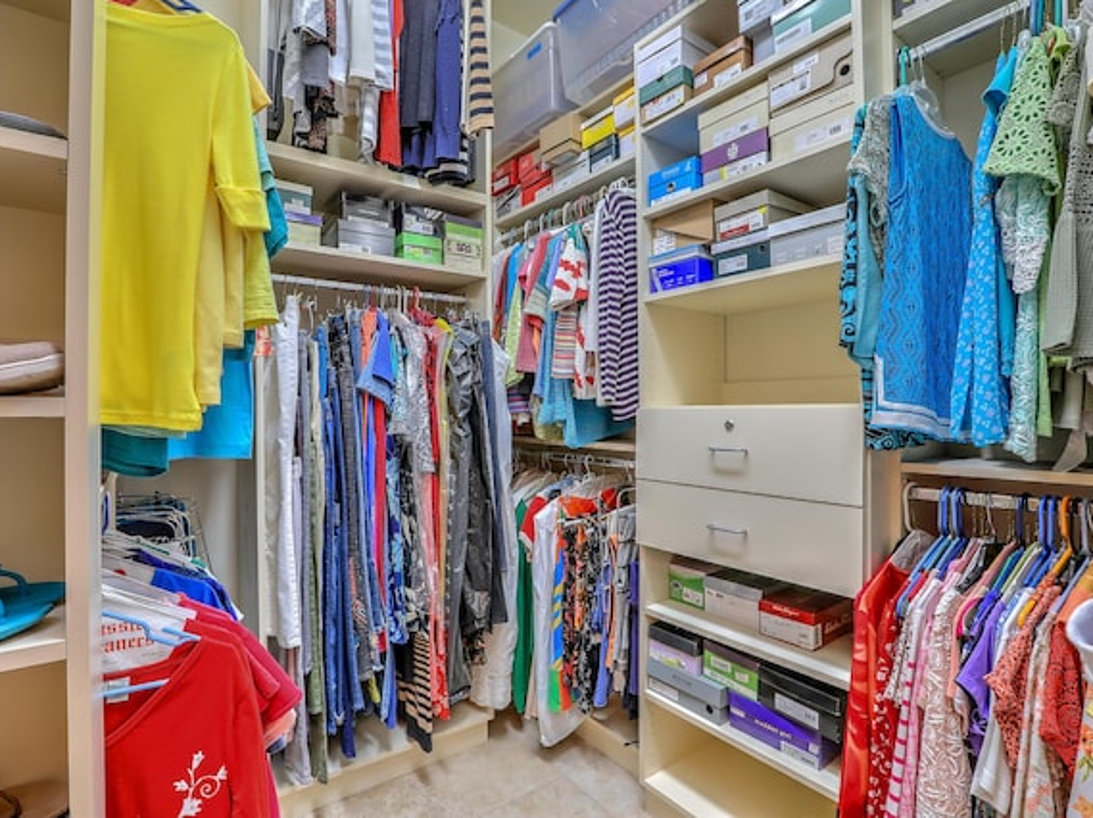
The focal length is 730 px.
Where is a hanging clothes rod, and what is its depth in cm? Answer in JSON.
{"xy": [365, 288], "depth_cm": 204.2}
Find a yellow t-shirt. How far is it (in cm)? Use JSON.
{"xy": [170, 204], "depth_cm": 117.4}
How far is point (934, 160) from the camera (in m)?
1.369
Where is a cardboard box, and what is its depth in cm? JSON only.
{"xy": [782, 734], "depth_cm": 160.2}
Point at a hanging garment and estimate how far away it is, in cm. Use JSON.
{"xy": [922, 275], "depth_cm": 132.0}
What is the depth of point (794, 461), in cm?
153.1
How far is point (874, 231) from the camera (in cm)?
135.3
